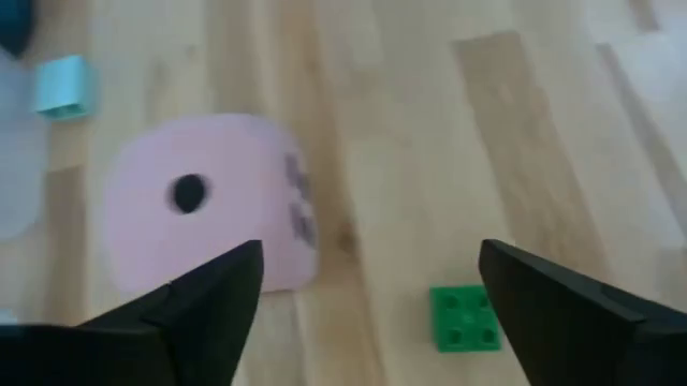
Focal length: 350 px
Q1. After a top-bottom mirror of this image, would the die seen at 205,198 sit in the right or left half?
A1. left

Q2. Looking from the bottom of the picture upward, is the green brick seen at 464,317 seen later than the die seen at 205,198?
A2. no

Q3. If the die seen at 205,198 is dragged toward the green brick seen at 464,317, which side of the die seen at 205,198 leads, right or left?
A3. right

